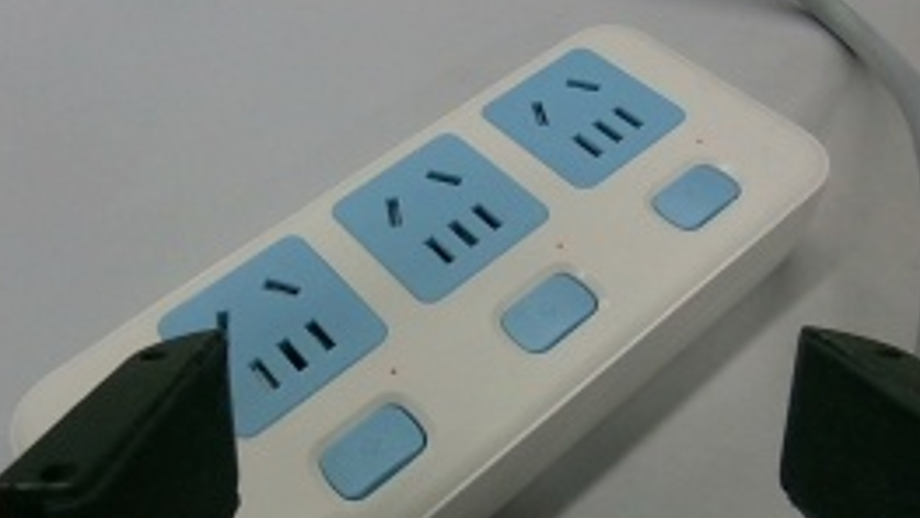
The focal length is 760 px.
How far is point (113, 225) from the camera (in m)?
0.205
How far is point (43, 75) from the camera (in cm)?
24.1
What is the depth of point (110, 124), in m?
0.226
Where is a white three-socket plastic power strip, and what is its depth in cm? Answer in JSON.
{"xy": [446, 334], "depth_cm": 14.4}
